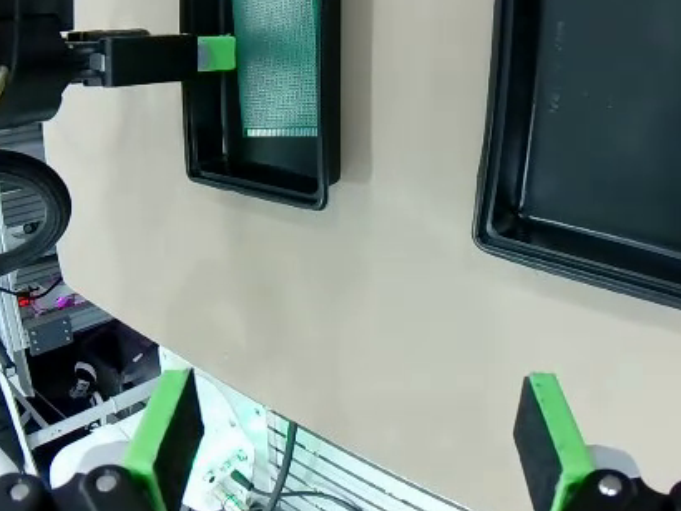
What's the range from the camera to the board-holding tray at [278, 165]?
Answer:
Maybe 40 centimetres.
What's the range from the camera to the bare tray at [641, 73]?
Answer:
Maybe 23 centimetres.
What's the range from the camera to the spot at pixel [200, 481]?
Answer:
Maybe 75 centimetres.
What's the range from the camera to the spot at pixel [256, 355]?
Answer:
Maybe 48 centimetres.
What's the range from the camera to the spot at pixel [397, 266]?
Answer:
Maybe 36 centimetres.
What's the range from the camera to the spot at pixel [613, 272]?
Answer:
Maybe 24 centimetres.
